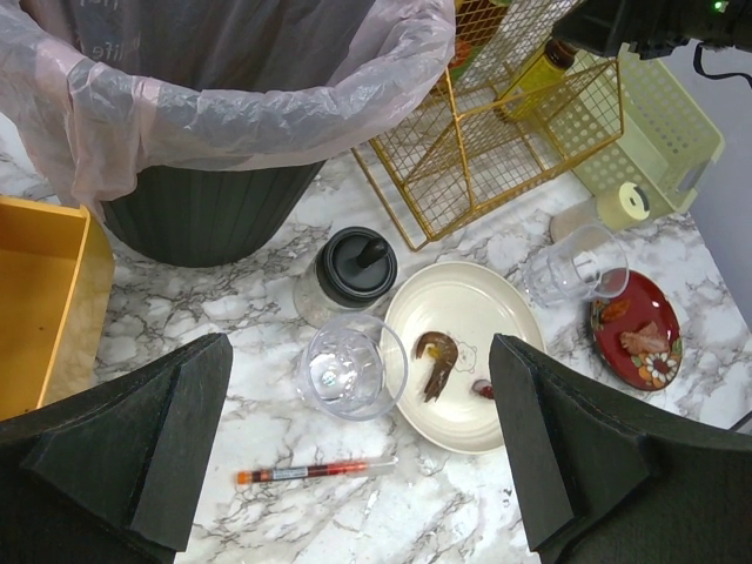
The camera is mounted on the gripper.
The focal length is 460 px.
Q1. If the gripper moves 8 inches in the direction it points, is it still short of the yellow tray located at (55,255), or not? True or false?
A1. False.

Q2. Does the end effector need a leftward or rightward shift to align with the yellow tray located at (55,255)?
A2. Left.

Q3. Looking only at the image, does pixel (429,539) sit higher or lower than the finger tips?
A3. Lower.

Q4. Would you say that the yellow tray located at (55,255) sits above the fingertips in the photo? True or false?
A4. True.

